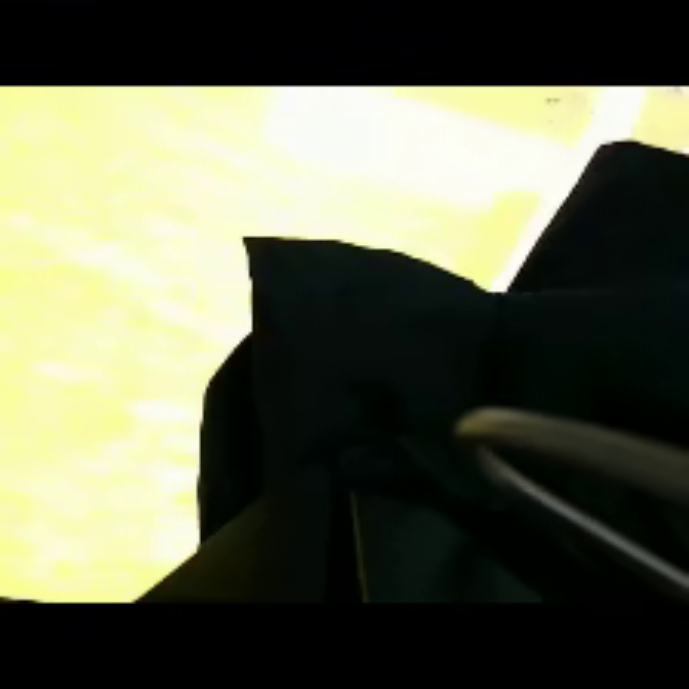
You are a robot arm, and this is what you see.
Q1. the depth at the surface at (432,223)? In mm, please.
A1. 406 mm

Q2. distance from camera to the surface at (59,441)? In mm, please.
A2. 365 mm

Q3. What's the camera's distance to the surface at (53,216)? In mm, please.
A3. 364 mm

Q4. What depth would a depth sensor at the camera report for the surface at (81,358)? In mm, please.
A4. 368 mm

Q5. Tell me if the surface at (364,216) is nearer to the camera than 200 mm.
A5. no

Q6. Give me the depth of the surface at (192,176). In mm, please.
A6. 379 mm

